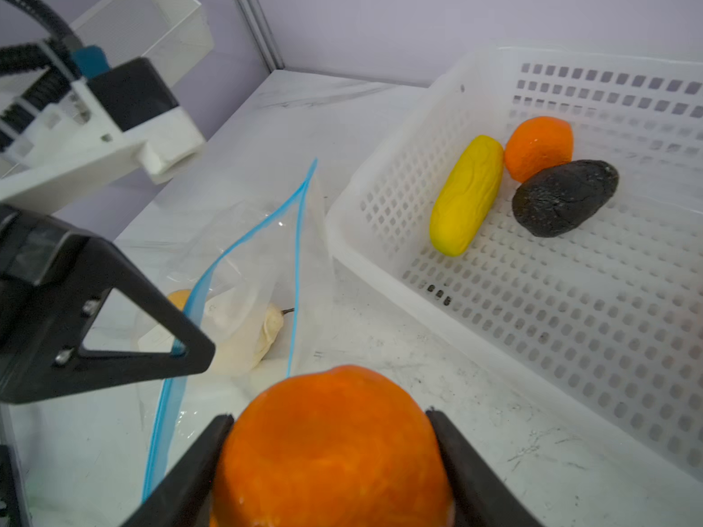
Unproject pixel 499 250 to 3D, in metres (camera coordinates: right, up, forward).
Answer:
(0.142, 0.013, 0.309)

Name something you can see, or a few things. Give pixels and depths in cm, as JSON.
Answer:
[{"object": "basket", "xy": [370, 181], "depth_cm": 26.8}, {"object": "orange", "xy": [329, 464], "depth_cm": 6.2}]

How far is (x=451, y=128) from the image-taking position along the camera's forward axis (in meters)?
0.32

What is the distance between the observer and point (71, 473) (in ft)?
1.05

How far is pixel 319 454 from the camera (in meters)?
0.06

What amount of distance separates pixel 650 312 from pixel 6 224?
15.05 inches

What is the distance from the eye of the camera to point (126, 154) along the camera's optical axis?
0.13 m

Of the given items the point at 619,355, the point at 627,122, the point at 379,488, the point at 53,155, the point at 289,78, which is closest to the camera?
the point at 379,488

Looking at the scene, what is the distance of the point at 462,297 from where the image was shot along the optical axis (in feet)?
0.98

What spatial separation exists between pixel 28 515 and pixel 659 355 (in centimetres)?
61.4

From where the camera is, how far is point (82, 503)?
0.988ft

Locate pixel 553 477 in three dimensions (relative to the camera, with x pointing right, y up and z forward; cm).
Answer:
(14.0, -14.0, 22.8)

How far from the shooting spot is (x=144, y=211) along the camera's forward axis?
52.3 cm

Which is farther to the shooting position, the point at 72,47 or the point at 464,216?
the point at 464,216

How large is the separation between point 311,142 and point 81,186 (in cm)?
38.7

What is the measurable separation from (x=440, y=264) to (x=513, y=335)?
87 millimetres

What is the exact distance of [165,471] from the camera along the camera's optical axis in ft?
0.49

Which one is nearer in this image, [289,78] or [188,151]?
[188,151]
